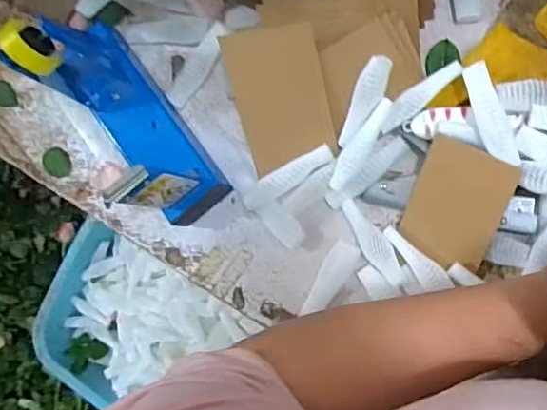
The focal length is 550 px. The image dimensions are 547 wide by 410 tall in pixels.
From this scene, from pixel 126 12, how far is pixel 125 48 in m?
0.044

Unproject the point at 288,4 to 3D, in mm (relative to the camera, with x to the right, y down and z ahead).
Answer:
(19, -175, 496)

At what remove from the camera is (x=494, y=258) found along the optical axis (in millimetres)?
450

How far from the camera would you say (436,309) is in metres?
0.315

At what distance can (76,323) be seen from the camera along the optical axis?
1318 millimetres

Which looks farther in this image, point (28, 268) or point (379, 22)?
point (28, 268)

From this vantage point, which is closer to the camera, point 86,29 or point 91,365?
point 86,29

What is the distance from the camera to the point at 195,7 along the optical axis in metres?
0.575

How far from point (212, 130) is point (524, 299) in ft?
1.185

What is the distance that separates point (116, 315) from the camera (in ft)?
4.105

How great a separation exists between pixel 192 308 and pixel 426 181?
80.0cm

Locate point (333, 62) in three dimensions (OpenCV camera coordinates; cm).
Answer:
(5.5, -12.3, 47.6)

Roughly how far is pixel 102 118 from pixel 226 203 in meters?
0.141

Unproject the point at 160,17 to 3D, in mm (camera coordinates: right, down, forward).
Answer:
(-104, -191, 616)

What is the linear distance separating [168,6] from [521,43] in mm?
348

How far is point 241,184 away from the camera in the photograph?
0.551 m

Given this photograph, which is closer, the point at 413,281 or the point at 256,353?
the point at 256,353

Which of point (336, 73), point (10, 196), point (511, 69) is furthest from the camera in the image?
point (10, 196)

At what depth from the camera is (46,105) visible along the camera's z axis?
0.655 m

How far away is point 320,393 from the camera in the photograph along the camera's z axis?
12.00 inches

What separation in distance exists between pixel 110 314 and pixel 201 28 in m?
0.842

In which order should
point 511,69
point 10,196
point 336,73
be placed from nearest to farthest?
point 511,69 < point 336,73 < point 10,196

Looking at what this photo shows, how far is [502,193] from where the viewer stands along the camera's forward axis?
441 millimetres
